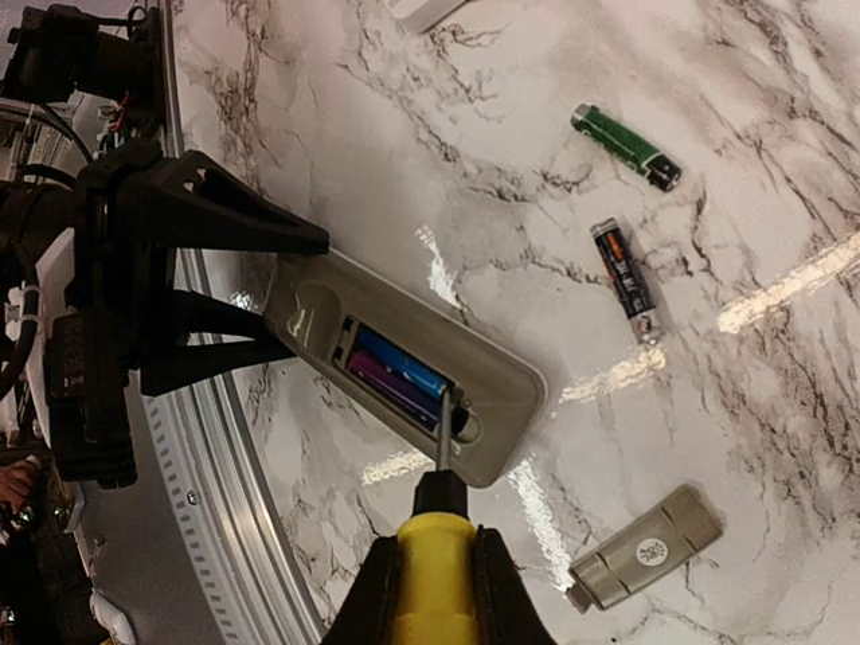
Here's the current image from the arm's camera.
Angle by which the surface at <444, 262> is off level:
0 deg
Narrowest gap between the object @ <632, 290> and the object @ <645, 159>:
2 centimeters
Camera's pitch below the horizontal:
58 deg
